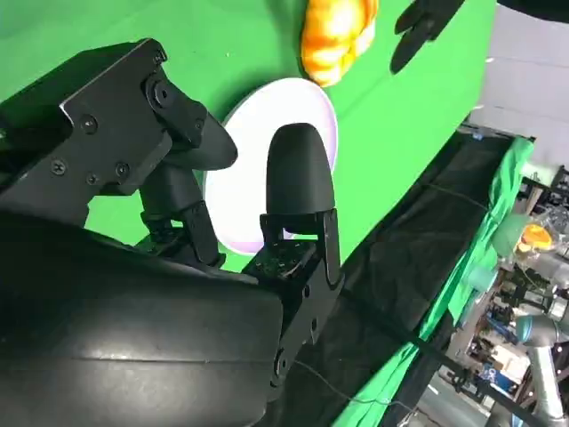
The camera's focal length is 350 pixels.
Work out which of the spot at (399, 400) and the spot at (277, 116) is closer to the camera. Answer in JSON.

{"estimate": "spot at (277, 116)"}

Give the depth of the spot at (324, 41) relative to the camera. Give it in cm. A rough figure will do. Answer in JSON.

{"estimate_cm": 33}

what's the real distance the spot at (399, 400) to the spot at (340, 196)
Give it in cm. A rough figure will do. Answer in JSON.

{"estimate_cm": 78}

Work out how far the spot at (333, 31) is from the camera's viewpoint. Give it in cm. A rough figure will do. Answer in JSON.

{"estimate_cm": 32}

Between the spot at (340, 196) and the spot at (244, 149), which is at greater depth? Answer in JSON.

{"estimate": "spot at (340, 196)"}

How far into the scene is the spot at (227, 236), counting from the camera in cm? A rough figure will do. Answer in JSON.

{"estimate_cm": 36}

